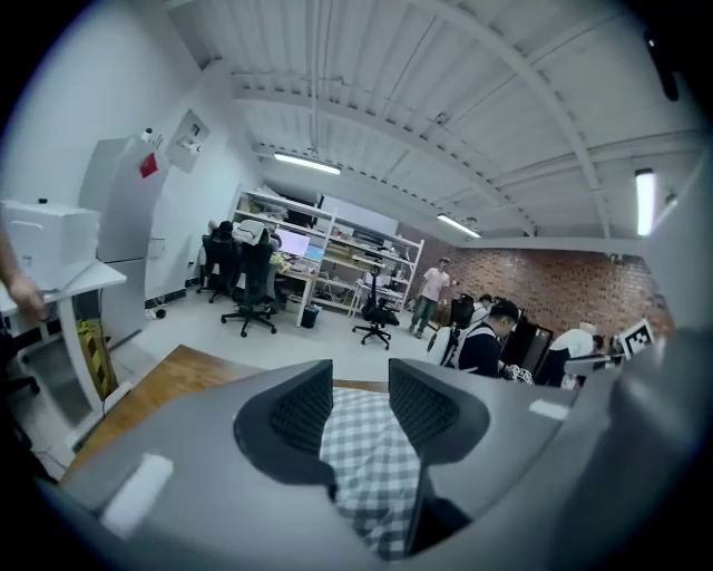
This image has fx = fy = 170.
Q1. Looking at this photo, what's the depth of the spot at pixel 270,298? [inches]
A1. About 69.3 inches.

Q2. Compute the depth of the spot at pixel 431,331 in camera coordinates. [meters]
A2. About 4.025 meters from the camera.

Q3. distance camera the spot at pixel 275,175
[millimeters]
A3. The spot at pixel 275,175 sits about 3378 millimeters away.

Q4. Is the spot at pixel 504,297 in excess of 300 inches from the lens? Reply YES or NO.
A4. NO

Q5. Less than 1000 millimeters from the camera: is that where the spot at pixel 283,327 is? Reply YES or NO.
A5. NO

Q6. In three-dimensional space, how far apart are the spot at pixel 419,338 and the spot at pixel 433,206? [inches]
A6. Around 122.1 inches.

